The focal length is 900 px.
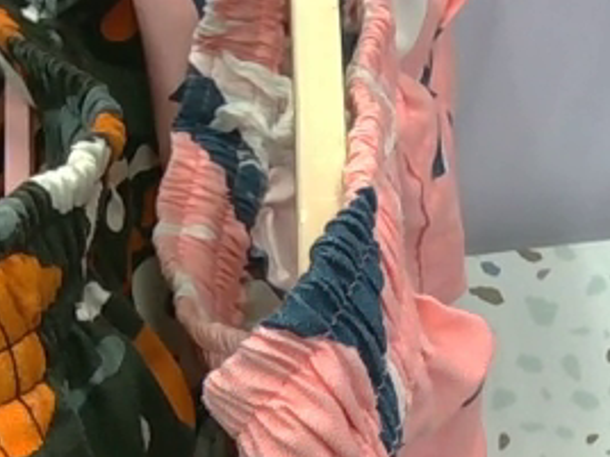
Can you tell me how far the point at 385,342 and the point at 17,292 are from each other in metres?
0.05

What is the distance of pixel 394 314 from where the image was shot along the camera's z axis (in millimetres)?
111

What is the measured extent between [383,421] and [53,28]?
0.583ft

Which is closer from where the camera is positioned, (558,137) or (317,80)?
(317,80)

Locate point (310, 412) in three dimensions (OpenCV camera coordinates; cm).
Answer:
(0.1, 2.0, 9.6)

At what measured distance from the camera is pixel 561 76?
62.1 centimetres

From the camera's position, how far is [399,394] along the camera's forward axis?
10.8 centimetres

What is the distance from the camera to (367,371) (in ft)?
0.34

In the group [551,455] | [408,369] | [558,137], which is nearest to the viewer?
[408,369]

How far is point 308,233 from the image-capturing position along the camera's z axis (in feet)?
0.37

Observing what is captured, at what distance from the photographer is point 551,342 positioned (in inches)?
25.16

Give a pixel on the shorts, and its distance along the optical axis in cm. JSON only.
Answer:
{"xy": [338, 369], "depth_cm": 9.9}

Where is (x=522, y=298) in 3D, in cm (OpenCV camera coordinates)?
(16.2, 5.3, 66.5)

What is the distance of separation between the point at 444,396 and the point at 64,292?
0.188 ft

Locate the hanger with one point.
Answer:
(310,37)

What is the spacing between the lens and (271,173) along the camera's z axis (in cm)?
13.7

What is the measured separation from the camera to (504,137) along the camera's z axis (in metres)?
0.66

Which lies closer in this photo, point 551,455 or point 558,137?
point 551,455
